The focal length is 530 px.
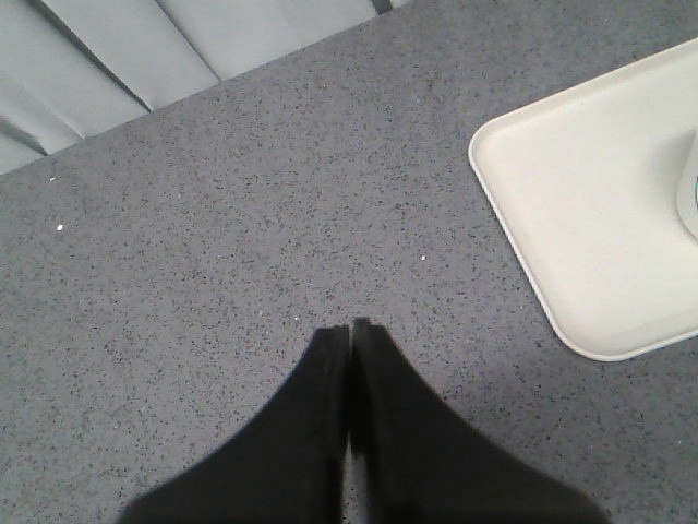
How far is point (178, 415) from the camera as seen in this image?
0.426m

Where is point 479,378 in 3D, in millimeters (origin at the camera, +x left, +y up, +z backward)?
(-90, -97, -371)

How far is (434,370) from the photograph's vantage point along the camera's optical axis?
0.383 metres

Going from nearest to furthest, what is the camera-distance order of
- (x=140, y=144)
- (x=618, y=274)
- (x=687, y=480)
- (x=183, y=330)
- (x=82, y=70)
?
(x=687, y=480)
(x=618, y=274)
(x=183, y=330)
(x=82, y=70)
(x=140, y=144)

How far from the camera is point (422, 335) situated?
39.8 cm

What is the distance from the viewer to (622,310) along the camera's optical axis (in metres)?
0.364

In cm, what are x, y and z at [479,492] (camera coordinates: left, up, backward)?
(-1.5, -2.9, -6.1)

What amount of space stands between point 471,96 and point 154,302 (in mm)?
346

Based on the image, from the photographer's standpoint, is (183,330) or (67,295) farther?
(67,295)

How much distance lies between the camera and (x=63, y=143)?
0.634m

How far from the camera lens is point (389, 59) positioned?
0.549 m

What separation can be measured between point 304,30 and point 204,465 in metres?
0.578

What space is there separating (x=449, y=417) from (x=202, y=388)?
0.387m

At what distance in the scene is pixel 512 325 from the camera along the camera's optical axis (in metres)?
0.382

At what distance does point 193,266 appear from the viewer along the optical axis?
49.4 centimetres

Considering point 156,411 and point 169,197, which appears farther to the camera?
point 169,197

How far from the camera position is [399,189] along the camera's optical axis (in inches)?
18.45

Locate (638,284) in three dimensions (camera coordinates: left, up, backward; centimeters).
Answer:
(-19.7, -3.2, -36.9)

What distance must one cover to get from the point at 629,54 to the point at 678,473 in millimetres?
336

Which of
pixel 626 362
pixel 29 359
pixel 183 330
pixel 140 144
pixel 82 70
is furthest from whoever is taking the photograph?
pixel 140 144

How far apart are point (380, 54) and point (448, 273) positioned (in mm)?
264

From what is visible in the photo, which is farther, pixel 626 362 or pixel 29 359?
pixel 29 359

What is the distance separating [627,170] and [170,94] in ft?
1.543
